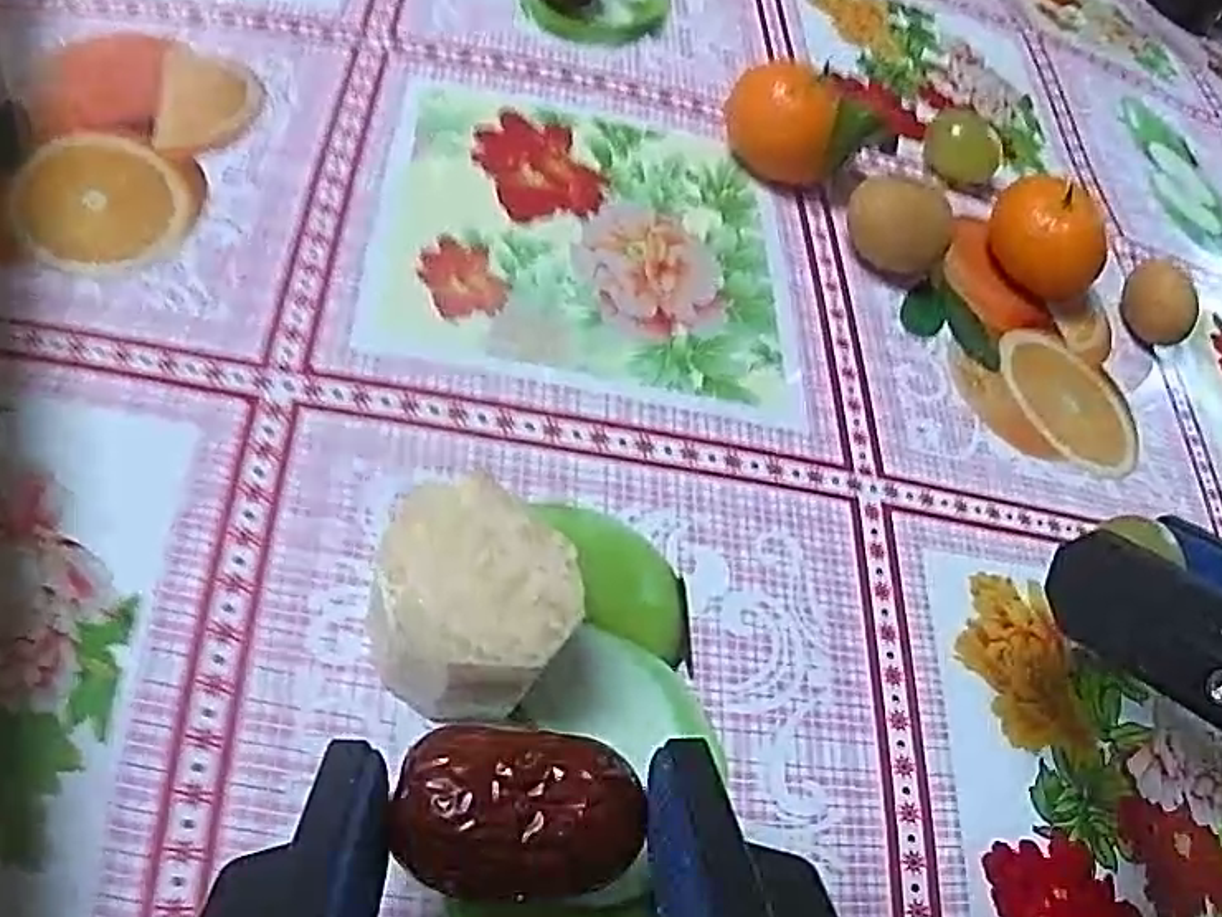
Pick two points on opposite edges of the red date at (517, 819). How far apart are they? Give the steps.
True size ≈ 2.2 cm
Edges: (517, 726), (517, 906)
Size in pixels = 906 - 726 = 180 px
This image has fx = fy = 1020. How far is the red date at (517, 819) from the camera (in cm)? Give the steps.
Distance = focal length × true size / size in pixels = 1020 × 2.2 / 180 = 12.5 cm
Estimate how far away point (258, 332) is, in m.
0.198
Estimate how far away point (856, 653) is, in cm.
18.8
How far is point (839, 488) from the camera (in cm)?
20.8
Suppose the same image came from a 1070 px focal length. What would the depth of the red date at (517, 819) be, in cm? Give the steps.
Distance = focal length × true size / size in pixels = 1070 × 2.2 / 180 = 13.1 cm
